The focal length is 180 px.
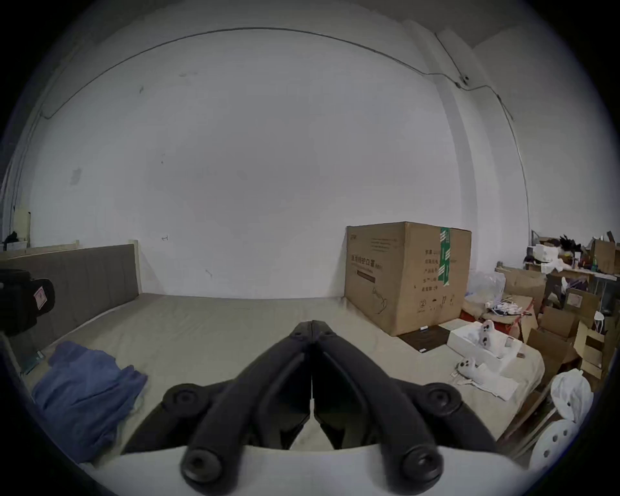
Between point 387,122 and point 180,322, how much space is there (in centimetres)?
197.4

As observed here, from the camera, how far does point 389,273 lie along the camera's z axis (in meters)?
0.762

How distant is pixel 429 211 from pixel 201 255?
1.845 metres

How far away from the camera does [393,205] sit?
1.310m

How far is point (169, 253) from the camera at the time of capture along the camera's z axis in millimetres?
997

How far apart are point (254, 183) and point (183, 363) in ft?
3.396

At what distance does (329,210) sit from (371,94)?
3.855ft

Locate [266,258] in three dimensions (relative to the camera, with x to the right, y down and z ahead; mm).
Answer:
(-274, 66, 1146)

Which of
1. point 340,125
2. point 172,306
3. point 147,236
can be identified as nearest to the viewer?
point 172,306

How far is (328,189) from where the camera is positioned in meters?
1.196

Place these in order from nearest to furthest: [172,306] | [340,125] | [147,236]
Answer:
[172,306] < [147,236] < [340,125]

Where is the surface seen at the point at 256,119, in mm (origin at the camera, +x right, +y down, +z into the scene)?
(-369, -895, 1043)

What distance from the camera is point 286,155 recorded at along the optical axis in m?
1.116

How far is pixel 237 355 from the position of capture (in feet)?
1.748

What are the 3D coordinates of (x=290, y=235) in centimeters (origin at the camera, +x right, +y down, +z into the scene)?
(-12.2, -8.4, 117.0)

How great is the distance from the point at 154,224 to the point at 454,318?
196.3 centimetres

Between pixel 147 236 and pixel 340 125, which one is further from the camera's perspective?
pixel 340 125

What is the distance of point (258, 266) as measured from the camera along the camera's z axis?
113.7 cm

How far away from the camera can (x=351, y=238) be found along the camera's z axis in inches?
46.90

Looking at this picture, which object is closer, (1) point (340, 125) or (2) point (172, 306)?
(2) point (172, 306)

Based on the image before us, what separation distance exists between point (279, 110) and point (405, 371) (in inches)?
62.90

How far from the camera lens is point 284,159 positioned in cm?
111.6

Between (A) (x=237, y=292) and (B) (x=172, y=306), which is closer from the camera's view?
(B) (x=172, y=306)
